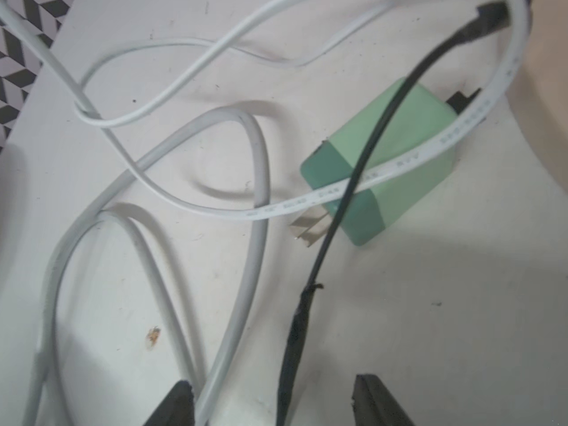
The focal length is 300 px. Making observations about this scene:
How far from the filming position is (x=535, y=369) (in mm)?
107

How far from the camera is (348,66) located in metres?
0.16

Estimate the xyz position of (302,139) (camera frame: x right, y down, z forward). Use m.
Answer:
(0.008, -0.035, 0.158)

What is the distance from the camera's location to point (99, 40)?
27.8cm

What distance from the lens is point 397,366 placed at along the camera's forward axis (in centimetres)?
11.8

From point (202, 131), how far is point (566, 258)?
17.2cm

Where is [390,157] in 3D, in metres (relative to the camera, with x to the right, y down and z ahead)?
(0.032, -0.016, 0.100)

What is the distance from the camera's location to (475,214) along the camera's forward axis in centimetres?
12.3

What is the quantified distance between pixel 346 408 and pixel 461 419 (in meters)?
0.04

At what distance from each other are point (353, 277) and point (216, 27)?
0.19 meters

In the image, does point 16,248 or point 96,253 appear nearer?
point 96,253

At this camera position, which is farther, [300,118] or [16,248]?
[16,248]

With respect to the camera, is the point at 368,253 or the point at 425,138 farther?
the point at 368,253

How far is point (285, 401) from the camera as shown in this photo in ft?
0.41

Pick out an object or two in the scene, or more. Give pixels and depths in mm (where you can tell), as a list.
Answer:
- flat white cord (413,155)
- black cable (292,345)
- green adapter (413,118): 102 mm

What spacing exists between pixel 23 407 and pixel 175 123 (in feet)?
0.68

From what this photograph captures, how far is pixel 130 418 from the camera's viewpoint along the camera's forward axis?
0.15 m

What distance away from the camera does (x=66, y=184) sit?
0.748ft
